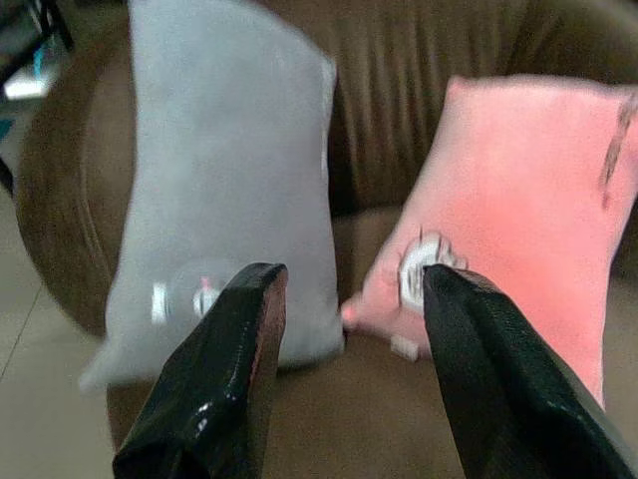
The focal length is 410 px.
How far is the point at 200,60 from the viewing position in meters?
0.406

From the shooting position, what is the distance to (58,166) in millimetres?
429

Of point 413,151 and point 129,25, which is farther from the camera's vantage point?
point 413,151

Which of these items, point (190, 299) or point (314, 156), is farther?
point (314, 156)

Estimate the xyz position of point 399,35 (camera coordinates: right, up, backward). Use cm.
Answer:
(10.9, 29.7, -58.2)

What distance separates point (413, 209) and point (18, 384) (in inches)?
37.46

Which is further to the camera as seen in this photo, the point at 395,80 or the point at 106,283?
the point at 395,80

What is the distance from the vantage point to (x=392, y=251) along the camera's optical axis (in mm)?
489

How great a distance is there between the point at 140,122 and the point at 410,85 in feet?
1.255

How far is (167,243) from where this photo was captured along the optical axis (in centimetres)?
36.5

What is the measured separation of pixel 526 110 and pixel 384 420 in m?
0.397

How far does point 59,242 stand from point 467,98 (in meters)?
0.514

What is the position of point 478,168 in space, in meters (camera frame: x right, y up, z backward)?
(0.183, 0.087, -0.480)

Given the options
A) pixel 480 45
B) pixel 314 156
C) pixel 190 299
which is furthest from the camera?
pixel 480 45

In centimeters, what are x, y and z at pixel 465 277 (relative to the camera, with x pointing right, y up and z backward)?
(3.1, -0.8, -8.9)

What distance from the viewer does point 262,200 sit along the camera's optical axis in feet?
1.303

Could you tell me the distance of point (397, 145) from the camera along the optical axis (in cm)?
63.1

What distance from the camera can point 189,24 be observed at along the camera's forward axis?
41.5 centimetres

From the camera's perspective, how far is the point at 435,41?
0.585m

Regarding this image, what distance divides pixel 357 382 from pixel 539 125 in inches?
14.52

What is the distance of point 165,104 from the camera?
401 mm

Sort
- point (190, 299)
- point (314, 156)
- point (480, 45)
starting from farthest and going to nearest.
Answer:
1. point (480, 45)
2. point (314, 156)
3. point (190, 299)

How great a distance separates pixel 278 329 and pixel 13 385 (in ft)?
3.602
